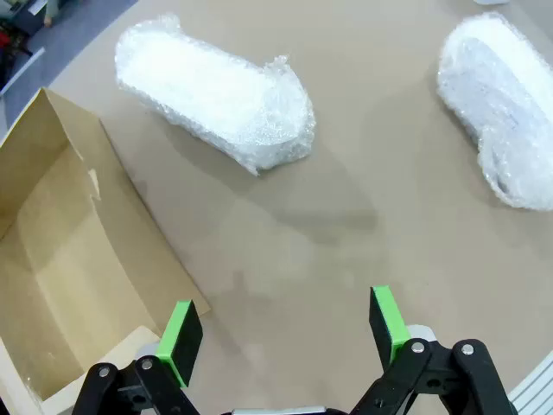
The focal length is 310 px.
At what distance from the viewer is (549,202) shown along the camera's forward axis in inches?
6.25

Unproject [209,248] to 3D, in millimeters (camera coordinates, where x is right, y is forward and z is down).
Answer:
(-59, 260, 30)

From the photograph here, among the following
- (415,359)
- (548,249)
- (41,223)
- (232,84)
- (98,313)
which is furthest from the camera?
(41,223)

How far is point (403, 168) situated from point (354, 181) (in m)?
0.042

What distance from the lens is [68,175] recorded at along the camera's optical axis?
0.957 ft

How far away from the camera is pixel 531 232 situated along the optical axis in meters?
0.215

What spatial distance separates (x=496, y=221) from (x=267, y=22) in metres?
0.283

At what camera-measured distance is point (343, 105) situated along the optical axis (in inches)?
9.99

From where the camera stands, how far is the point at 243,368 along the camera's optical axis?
0.245 meters

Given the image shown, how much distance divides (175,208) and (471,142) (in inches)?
10.53

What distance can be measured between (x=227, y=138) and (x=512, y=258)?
0.250 m

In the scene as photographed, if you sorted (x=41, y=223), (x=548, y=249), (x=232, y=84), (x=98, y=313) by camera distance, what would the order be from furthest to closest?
1. (x=41, y=223)
2. (x=98, y=313)
3. (x=548, y=249)
4. (x=232, y=84)

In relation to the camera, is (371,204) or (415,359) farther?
(371,204)

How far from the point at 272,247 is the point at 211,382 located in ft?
0.443

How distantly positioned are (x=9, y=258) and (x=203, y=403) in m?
0.273

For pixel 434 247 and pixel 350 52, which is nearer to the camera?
pixel 434 247

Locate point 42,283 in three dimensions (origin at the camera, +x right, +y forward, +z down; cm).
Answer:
(-27.5, 28.5, 8.2)

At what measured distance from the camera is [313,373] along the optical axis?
0.771 ft

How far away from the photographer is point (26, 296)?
259 millimetres

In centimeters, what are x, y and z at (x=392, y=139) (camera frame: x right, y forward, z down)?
(9.4, 24.4, -6.1)

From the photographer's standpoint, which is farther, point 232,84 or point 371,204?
point 371,204

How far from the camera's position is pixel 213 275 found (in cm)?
25.7

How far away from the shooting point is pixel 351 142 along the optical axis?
250mm
